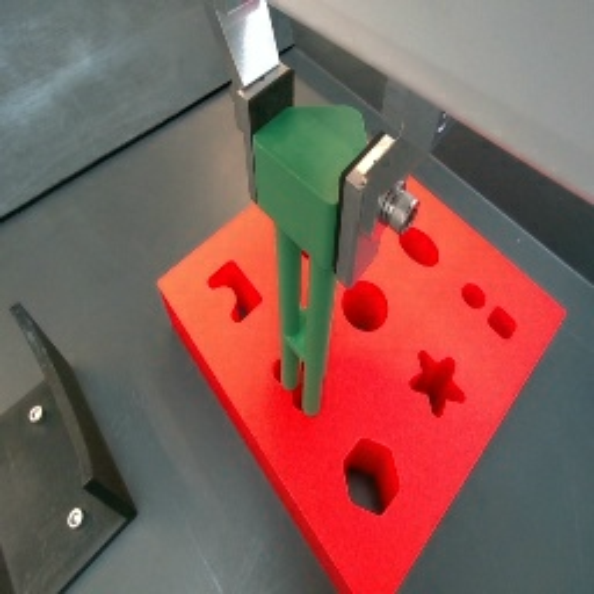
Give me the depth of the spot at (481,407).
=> 24.3 cm or so.
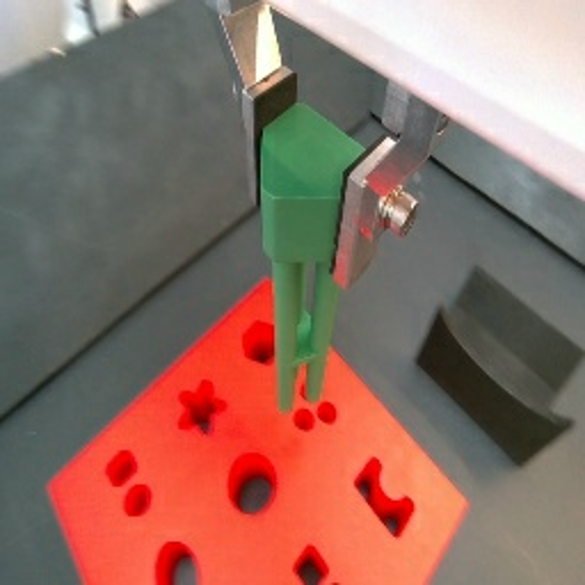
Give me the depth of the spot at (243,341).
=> 33.5 cm or so.
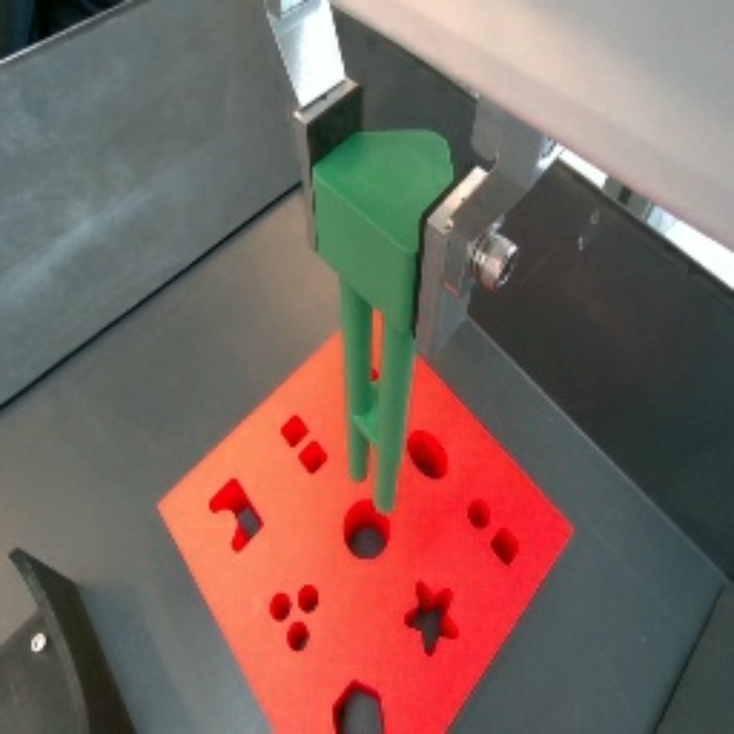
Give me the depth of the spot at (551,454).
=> 41.6 cm or so.
